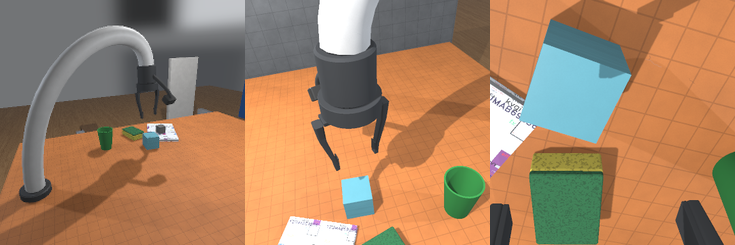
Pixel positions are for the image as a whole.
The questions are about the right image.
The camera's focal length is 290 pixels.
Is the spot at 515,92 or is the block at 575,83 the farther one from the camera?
spot at 515,92
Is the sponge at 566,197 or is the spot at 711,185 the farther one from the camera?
spot at 711,185
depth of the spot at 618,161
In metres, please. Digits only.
0.283
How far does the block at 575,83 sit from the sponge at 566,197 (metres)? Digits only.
0.127
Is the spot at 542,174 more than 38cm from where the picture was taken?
No.
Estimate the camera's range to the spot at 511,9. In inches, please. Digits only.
7.7
